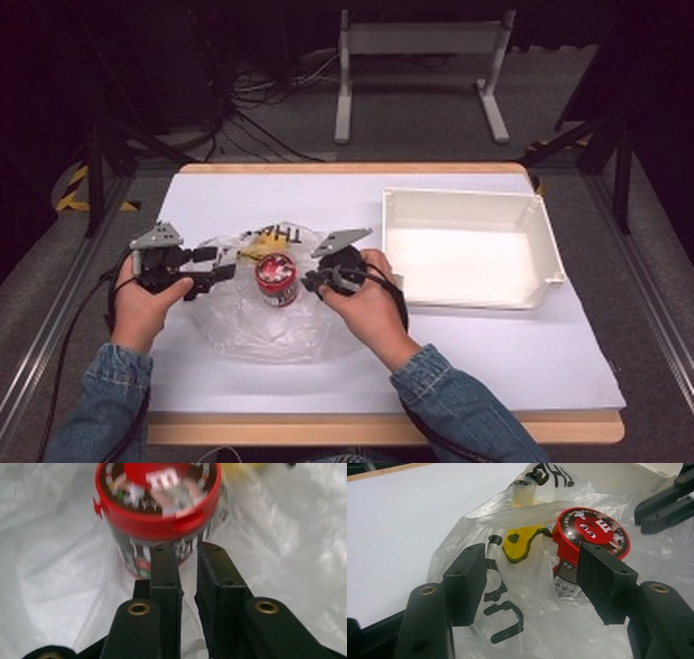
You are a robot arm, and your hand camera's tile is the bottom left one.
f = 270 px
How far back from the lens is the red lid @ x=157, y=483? 127 millimetres
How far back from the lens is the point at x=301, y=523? 201 millimetres
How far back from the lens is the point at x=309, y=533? 199 millimetres
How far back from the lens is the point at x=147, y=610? 69 millimetres
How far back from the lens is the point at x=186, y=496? 125 millimetres
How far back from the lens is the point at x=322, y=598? 177 millimetres
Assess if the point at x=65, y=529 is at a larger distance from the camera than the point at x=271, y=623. yep
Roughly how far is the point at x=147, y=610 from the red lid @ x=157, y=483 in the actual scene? 77 millimetres
